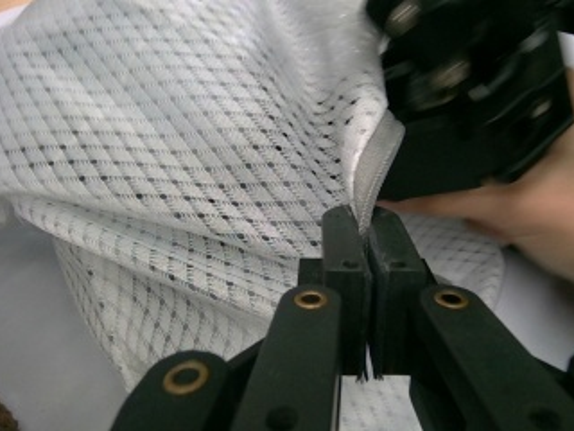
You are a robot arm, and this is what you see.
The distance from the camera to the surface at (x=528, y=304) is 6.9 in.
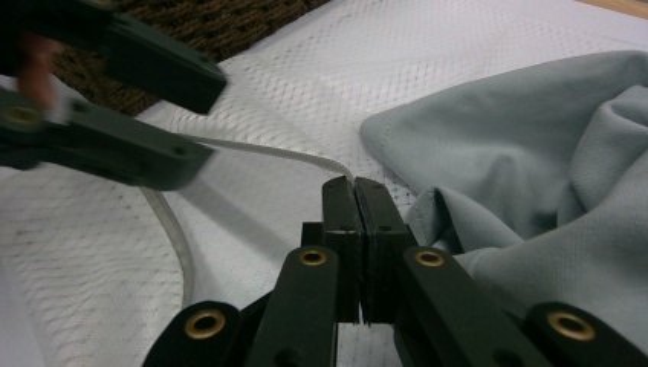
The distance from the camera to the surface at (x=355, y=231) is 3.0 in.
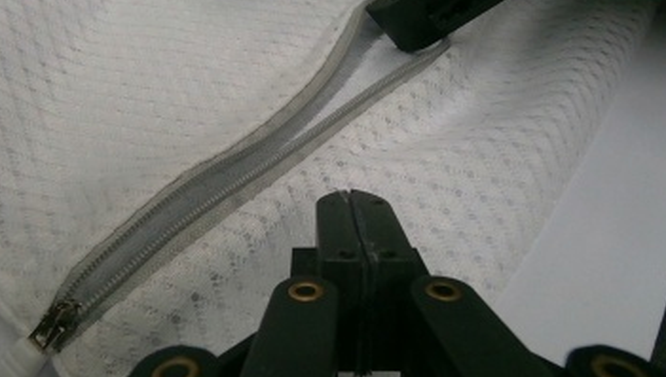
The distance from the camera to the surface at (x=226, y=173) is 4.8 in.
